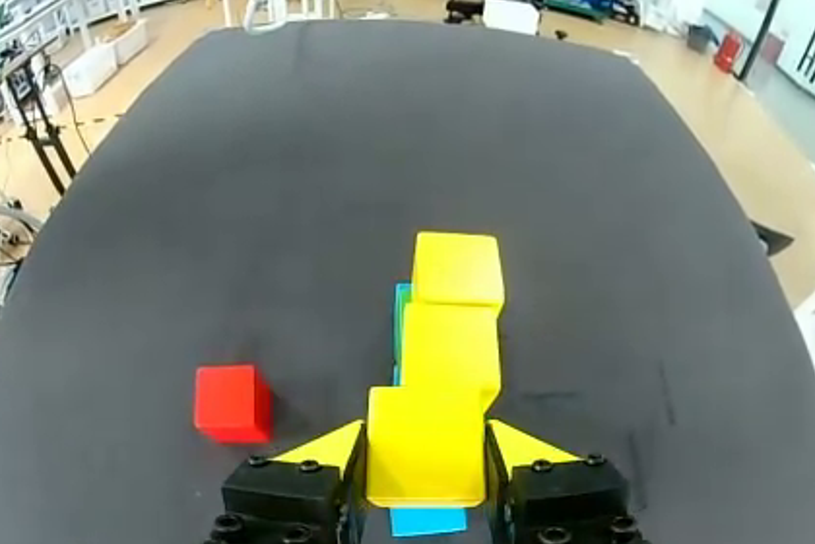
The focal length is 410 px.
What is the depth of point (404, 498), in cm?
9.4
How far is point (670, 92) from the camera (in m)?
2.39
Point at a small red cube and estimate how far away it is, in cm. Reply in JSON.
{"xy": [231, 393], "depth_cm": 16.2}
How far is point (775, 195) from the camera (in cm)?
184.2
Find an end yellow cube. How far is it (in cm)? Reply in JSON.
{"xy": [449, 339], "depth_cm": 12.7}
